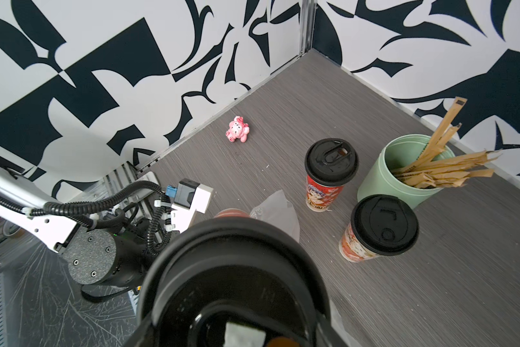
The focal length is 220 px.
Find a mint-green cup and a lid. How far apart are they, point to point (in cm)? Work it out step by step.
Mint-green cup: at (401, 151), depth ≈ 41.9 cm
Lid: at (384, 221), depth ≈ 31.6 cm
Difference in the image plane ≈ 15.5 cm
Depth difference = 41.9 − 31.6 = 10.3 cm
Straight-line distance = √(difference in the image plane² + depth difference²) = √(15.5² + 10.3²) = 18.6 cm
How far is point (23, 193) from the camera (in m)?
0.32
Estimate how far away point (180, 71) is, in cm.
61.7
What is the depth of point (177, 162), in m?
0.68
